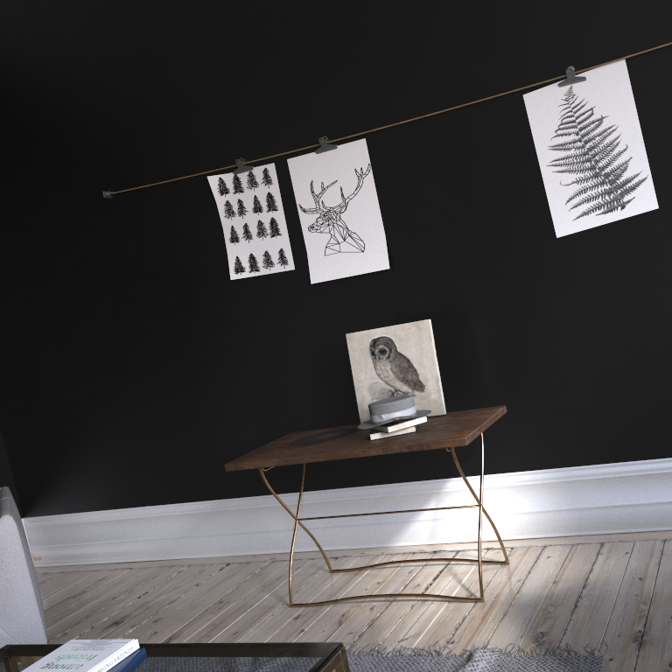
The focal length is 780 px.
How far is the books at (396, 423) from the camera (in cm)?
337.9
